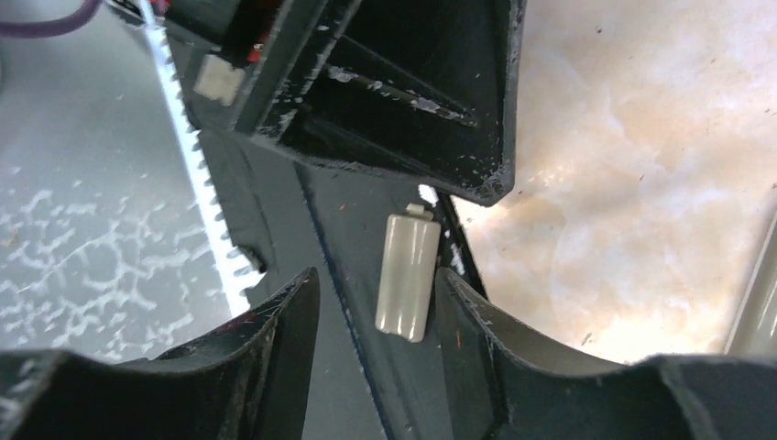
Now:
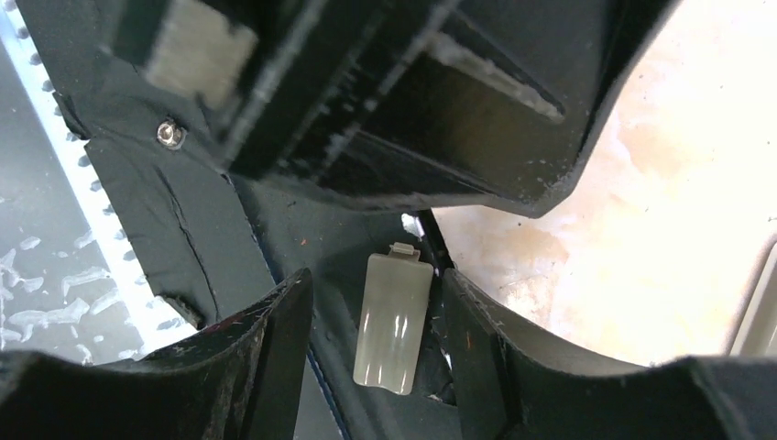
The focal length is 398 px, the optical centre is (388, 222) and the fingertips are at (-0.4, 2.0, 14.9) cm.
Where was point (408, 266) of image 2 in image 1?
[420, 224]
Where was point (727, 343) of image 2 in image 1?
[732, 311]
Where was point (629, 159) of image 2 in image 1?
[622, 131]
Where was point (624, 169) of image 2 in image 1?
[617, 140]
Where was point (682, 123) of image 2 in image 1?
[673, 96]
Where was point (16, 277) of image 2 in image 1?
[147, 231]
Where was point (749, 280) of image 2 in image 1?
[752, 248]
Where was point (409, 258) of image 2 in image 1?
[421, 217]
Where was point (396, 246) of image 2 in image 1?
[410, 207]
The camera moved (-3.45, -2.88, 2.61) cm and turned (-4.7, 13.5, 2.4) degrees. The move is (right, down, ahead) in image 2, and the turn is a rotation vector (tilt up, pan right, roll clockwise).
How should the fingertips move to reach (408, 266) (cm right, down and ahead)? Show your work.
In image 1: (420, 224)
Lens distortion: small
Without the rotation = (420, 224) rotated by (4.7, -13.5, -2.4) degrees = (325, 192)
Shift in x = 325 − 408 = -83 px
Pixels from centre = 325 − 388 = -63 px
Depth = (focal length × move right − pixels from centre × move ahead) / shift = (398 × (-3.45) − (-63) × 2.61) / (-83) = (-1373.1 − (-164.43)) / (-83) = -1208.67 / (-83) = 14.6 cm
Right of the camera = (x − centre x) × depth / focal length = (408 − 388) × 14.6 / 398 = 0.7 cm
Down from the camera = (y − centre y) × depth / focal length = (266 − 222) × 14.6 / 398 = 1.6 cm
From the fingertips = (right, down, depth) − fingertips = (0.7, 1.6, 14.6) − (-0.4, 2.0, 14.9) = (1.1, -0.4, -0.3) cm
Between the fingers? yes
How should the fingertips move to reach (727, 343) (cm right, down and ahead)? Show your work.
In image 1: (732, 311)
Lens distortion: small
Without the rotation = (732, 311) rotated by (4.7, -13.5, -2.4) degrees = (593, 256)
Shift in x = 593 − 727 = -134 px
Pixels from centre = 593 − 388 = 205 px
Depth = (focal length × move right − pixels from centre × move ahead) / shift = (398 × (-3.45) − 205 × 2.61) / (-134) = (-1373.1 − 535.05) / (-134) = -1908.15 / (-134) = 14.2 cm
Right of the camera ≈ 12.3 cm
Down from the camera ≈ 4.4 cm
From the fingertips = (right, down, depth) − fingertips = (12.3, 4.4, 14.2) − (-0.4, 2.0, 14.9) = (12.7, 2.4, -0.7) cm
Between the fingers? no
